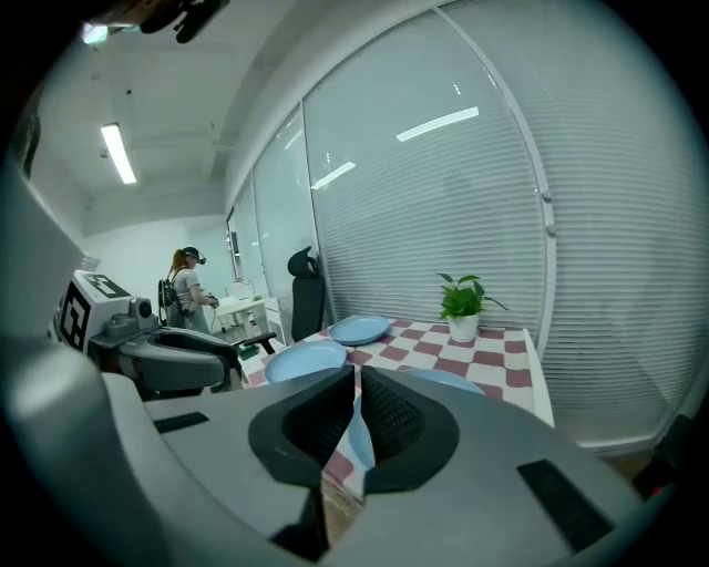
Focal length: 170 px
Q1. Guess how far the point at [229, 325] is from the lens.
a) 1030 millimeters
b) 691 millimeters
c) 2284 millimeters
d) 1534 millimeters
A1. c)

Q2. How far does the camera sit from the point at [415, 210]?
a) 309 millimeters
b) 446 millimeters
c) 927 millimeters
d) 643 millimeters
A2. d)

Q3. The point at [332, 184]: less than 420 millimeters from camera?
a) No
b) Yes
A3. a)

